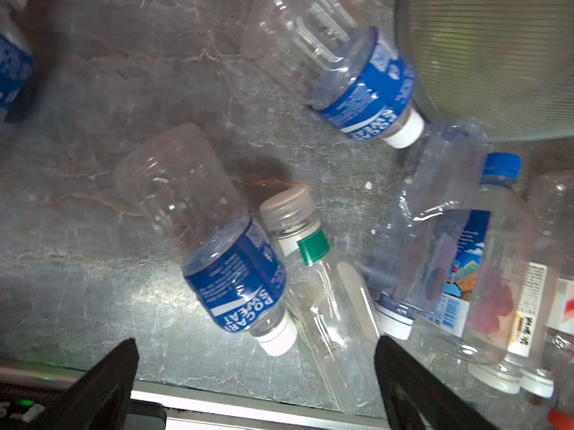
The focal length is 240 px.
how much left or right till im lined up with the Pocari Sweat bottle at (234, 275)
1.3 centimeters left.
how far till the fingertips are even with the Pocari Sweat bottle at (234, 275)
About 5.2 centimeters.
